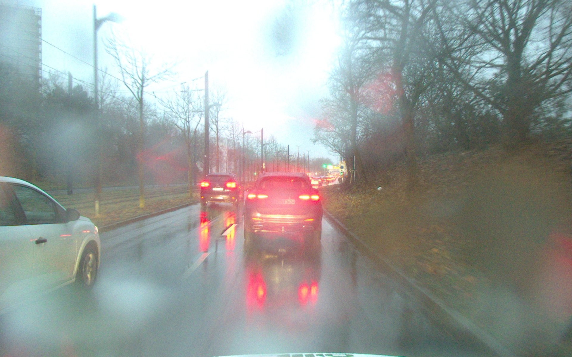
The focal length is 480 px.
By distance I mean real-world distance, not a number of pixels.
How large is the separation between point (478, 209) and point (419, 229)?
140 centimetres

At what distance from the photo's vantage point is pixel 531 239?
6.89 m

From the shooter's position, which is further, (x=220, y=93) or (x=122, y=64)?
(x=220, y=93)

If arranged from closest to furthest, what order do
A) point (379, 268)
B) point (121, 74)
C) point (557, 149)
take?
point (379, 268) < point (557, 149) < point (121, 74)

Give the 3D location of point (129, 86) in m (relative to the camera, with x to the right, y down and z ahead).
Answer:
(-6.59, -3.50, 19.68)

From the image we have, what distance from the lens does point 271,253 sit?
10.4m

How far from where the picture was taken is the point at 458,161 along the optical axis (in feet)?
54.3

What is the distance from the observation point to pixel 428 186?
604 inches

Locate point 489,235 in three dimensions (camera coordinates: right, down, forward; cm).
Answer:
(332, 95, 803)

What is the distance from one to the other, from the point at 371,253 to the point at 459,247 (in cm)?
207

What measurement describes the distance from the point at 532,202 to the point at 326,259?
4.18 meters

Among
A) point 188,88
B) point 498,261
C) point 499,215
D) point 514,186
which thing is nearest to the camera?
point 498,261

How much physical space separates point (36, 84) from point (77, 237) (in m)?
27.4

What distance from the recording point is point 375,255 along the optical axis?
8808 millimetres

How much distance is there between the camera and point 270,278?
10.3 metres

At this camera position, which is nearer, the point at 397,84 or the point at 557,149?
the point at 557,149

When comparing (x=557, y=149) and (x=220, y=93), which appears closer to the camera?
(x=557, y=149)

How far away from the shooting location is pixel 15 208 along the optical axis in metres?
4.32

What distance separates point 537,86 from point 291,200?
23.5ft

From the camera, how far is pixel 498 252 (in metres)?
7.10

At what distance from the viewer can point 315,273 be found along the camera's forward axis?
10.5m

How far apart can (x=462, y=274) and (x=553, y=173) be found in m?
4.26

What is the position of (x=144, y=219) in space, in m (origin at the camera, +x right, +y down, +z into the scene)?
(-4.89, 1.40, 16.15)
